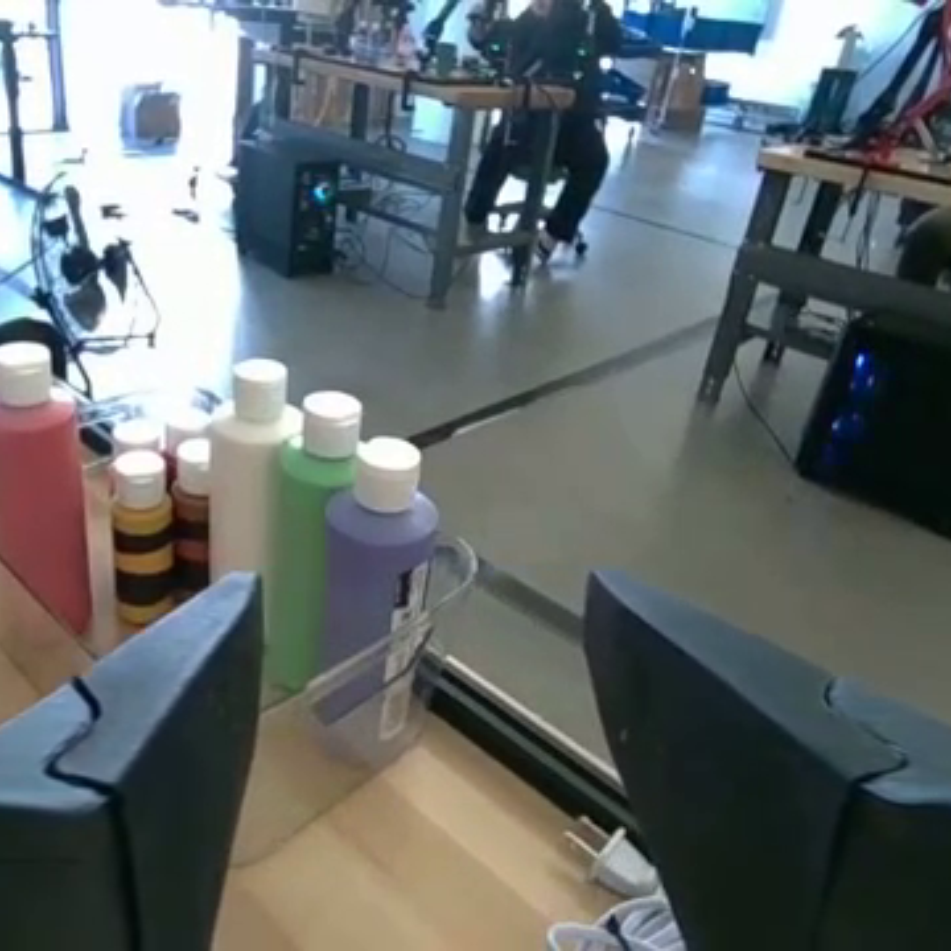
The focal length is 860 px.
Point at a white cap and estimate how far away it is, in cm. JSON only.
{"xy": [387, 458], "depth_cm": 35.9}
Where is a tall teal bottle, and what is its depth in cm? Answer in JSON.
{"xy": [318, 458], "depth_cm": 39.9}
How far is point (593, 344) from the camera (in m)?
3.213
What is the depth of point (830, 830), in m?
0.062
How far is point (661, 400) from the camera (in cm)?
286.5
